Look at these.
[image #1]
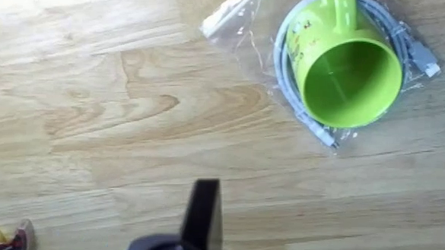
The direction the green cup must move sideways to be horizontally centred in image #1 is left.
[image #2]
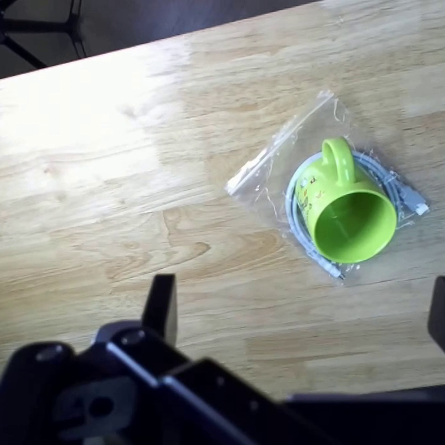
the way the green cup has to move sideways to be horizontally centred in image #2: left.
